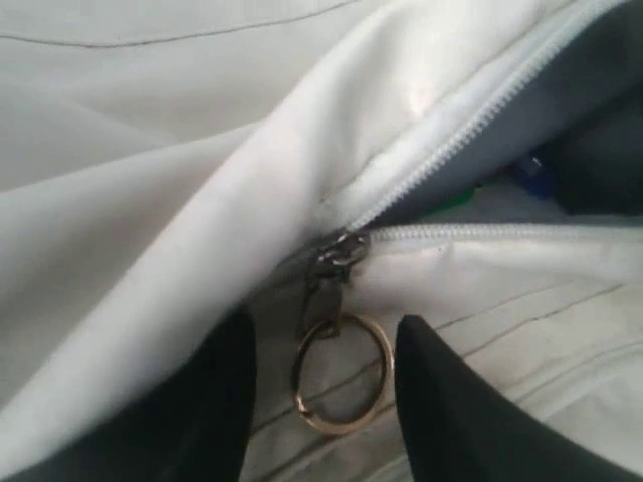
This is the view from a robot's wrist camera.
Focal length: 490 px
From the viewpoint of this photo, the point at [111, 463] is 6.3 cm away.
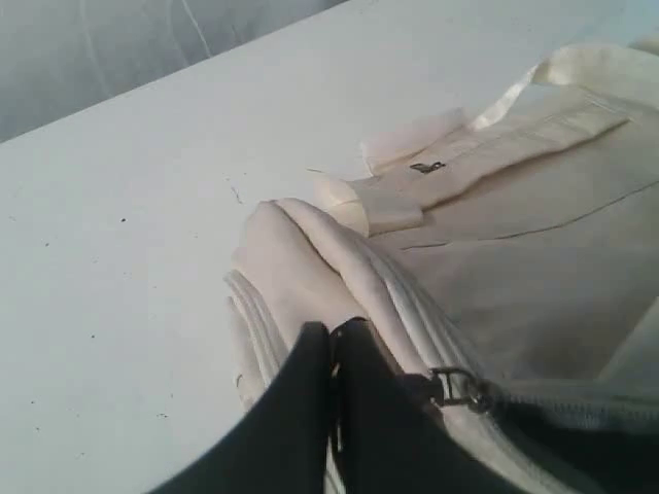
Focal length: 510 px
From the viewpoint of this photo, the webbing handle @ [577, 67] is 46.4 cm away.
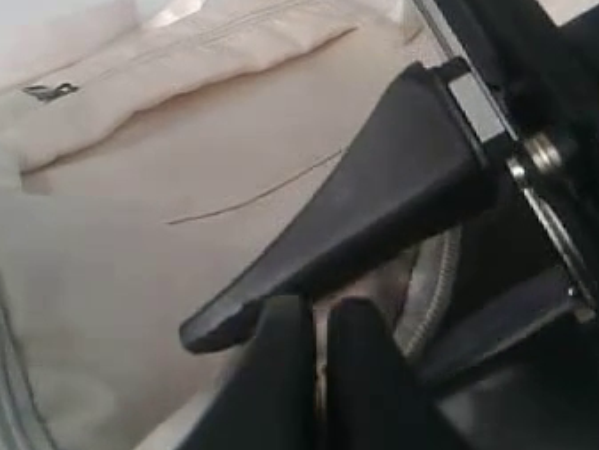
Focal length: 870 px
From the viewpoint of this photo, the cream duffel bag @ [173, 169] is 39.0 cm away.
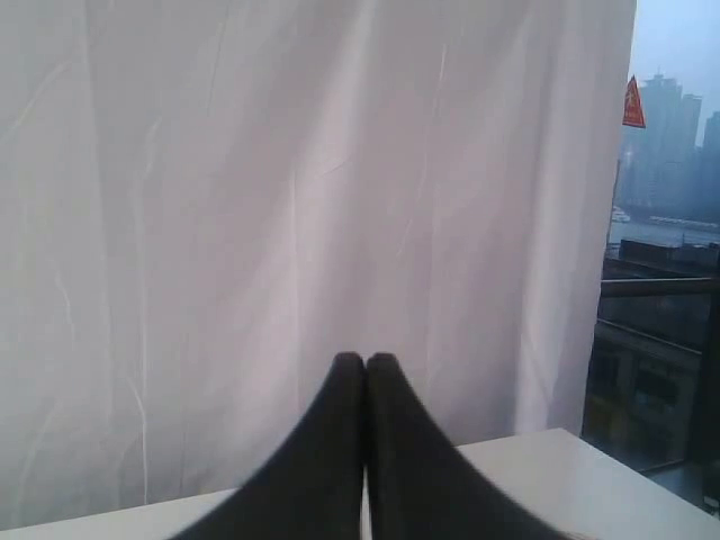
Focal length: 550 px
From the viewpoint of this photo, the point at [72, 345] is 63.3 cm away.
